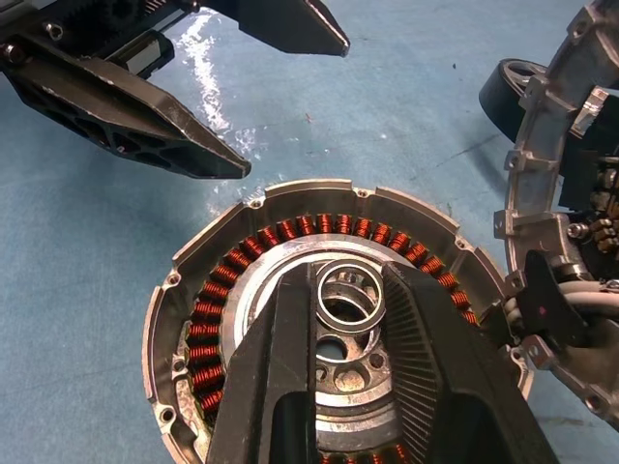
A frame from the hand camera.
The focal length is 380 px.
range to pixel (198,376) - 94 mm
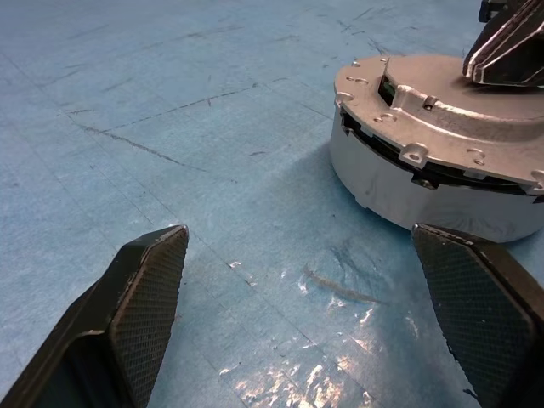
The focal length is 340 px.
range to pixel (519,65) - 108 mm
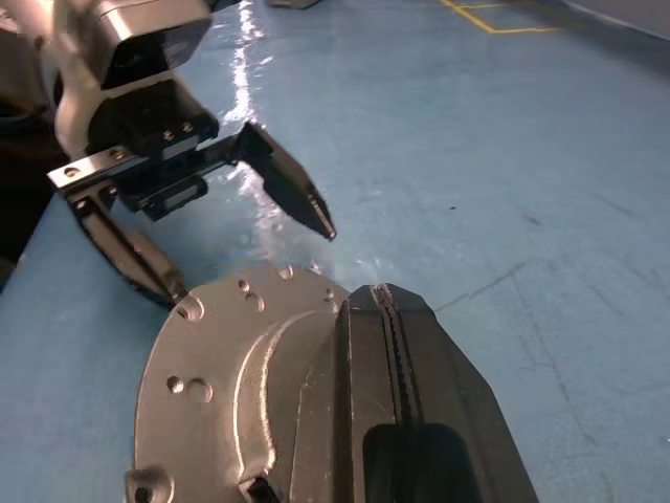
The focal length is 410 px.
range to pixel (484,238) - 248 mm
